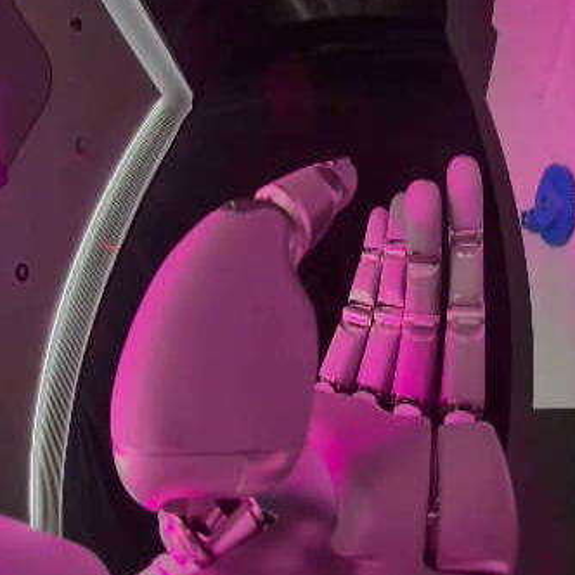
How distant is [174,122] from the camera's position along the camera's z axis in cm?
122.4

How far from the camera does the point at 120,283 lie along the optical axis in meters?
1.069

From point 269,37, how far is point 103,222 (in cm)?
121.9

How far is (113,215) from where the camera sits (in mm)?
1107

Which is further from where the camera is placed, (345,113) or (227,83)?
(227,83)

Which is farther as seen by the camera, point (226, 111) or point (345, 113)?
point (226, 111)

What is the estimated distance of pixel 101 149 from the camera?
3.331ft

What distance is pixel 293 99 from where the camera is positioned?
85.9cm

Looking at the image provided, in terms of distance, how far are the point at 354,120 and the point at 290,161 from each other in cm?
25.8

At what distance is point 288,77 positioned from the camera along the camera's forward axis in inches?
36.12

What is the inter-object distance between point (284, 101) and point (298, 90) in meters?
0.071

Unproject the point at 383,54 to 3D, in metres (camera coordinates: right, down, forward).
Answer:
(0.390, -0.769, 0.723)

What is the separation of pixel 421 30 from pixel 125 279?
1711 millimetres

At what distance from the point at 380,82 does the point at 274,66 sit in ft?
1.920

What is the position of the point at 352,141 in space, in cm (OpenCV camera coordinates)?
(21.1, -38.5, 69.2)

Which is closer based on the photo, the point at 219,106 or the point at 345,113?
the point at 345,113

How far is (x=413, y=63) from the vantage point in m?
0.655

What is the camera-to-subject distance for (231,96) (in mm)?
1069

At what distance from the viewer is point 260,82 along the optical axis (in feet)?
3.256

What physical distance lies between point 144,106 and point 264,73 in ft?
2.564

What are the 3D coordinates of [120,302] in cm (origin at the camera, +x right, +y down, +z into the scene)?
(-84.2, 7.9, 102.9)
